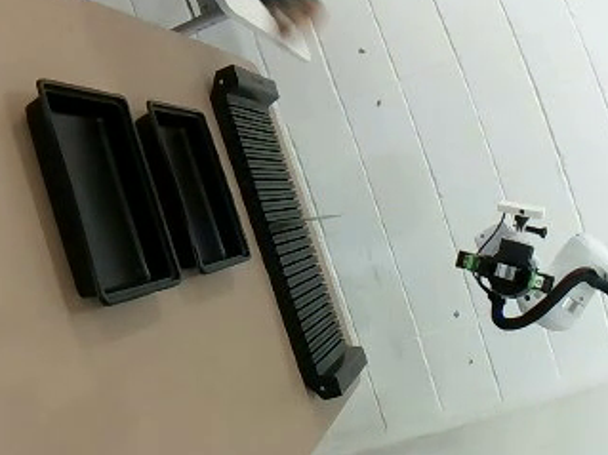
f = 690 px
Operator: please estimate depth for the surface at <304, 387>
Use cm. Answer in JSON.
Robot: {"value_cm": 91.9}
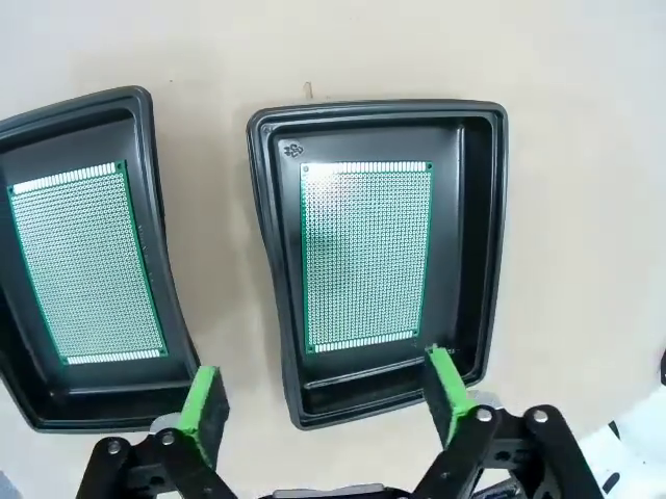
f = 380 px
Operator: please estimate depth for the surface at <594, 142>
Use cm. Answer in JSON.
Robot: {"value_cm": 24.4}
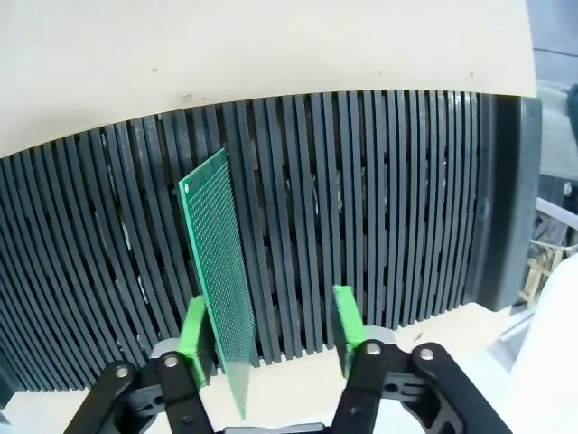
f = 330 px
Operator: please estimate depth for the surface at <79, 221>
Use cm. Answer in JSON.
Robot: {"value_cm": 16.0}
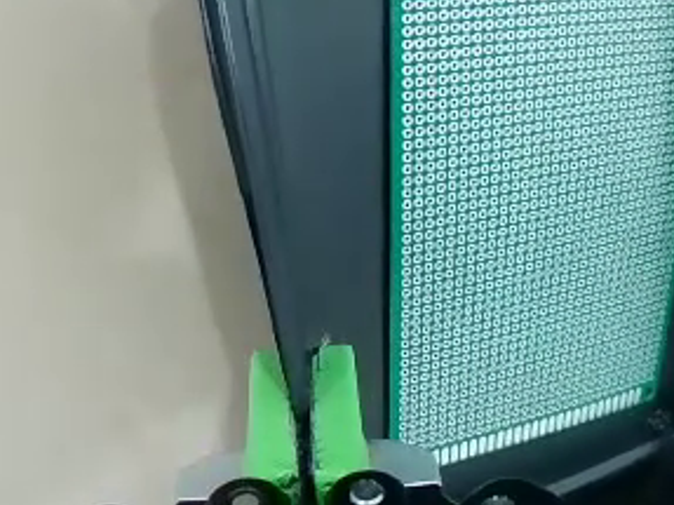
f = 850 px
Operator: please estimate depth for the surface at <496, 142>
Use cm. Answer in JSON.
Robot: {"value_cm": 16.3}
